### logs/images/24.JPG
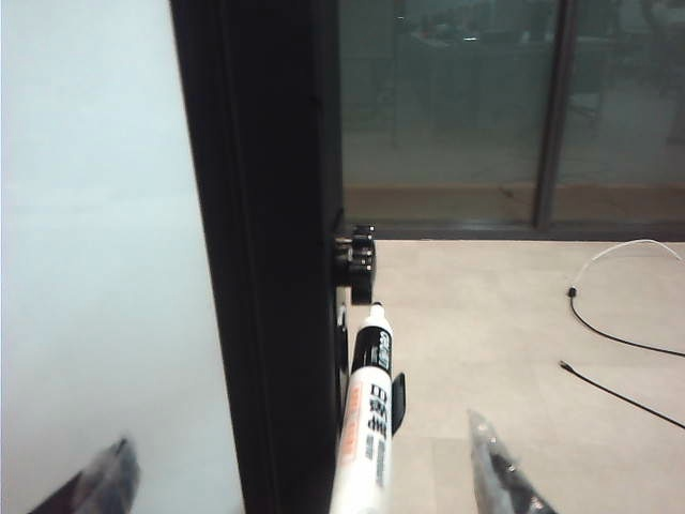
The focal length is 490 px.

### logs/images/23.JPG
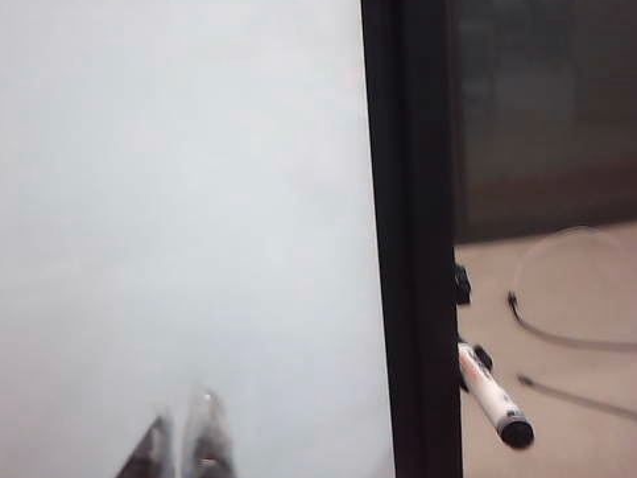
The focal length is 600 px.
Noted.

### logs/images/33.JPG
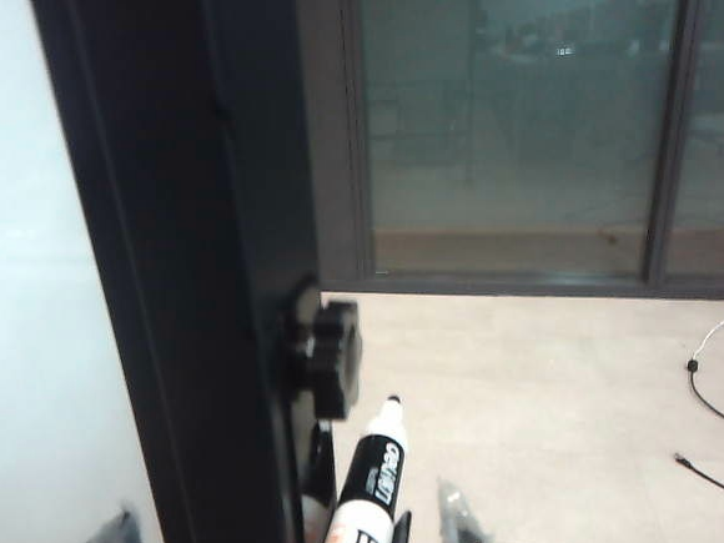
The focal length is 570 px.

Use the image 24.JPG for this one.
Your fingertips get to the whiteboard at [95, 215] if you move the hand 6.5 centimeters left, 1.8 centimeters up and 6.2 centimeters forward.
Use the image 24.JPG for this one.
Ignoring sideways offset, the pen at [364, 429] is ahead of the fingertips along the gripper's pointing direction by 3.4 centimeters.
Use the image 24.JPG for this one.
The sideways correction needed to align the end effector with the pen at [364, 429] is 1.3 centimeters right.
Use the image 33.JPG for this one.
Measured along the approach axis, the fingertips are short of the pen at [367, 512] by 2.9 centimeters.
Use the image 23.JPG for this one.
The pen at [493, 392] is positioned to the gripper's right.
